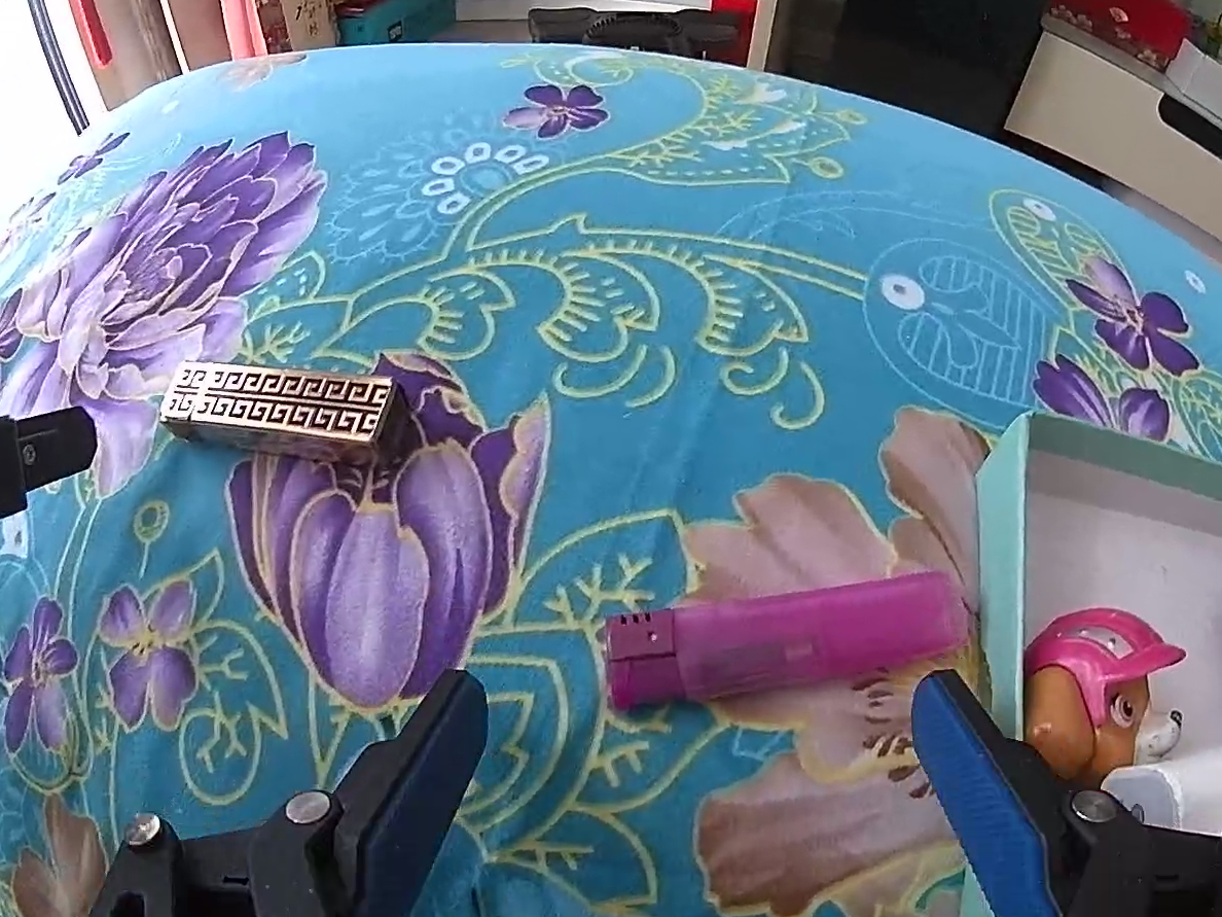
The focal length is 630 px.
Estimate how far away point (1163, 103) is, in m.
0.723
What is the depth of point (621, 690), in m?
0.125
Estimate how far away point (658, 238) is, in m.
0.189
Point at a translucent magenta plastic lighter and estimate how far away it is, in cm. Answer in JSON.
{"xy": [786, 642], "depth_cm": 12.5}
